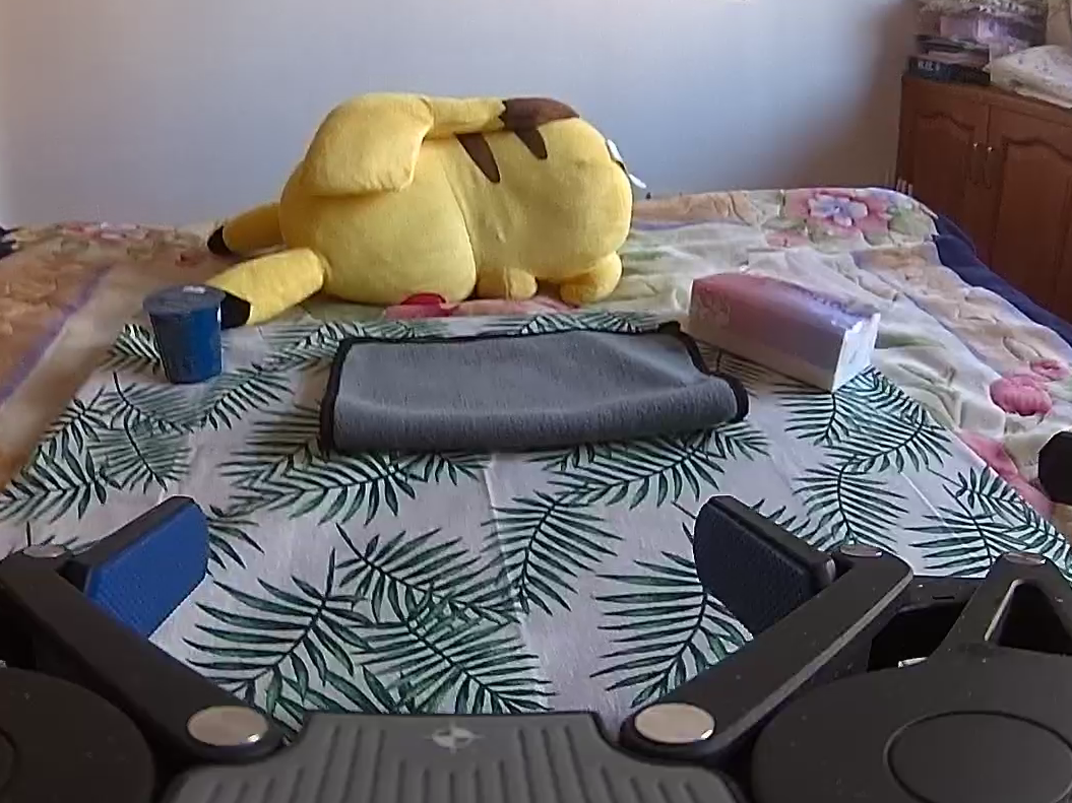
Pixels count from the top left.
Which of the blue cup or the Pikachu plush would leave more free room in a box after being packed? The blue cup.
Facing the camera, which way do I nudge the blue cup so it gets nearer the Pikachu plush, my right or left? Left.
Would lifting the blue cup straight up in the picture leave it on the right side of the image? No.
If the length of the Pikachu plush is found by multiplying the length of the blue cup by some factor, would a factor bigger than 1 be wrong? No.
